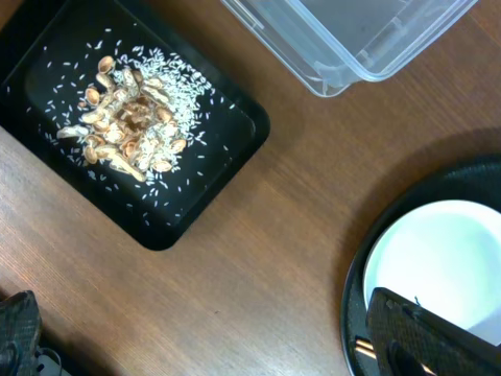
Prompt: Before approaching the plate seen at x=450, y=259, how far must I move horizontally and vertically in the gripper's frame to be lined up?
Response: The alignment correction needed for the plate seen at x=450, y=259 in the tool frame is 27.9 cm to the right and 17.0 cm down.

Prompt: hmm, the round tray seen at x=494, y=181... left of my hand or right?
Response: Right, I think.

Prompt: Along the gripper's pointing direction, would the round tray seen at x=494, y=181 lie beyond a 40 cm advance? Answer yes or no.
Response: no

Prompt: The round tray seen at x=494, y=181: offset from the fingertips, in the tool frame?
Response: Shift 32.3 cm to the right, 8.5 cm down and 27.3 cm forward.

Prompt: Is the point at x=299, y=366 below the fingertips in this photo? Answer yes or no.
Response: Yes.

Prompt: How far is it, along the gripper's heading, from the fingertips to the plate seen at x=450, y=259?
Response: The plate seen at x=450, y=259: 24.0 cm.

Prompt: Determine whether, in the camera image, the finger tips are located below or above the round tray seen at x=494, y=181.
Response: In the camera image, the finger tips are below the round tray seen at x=494, y=181.

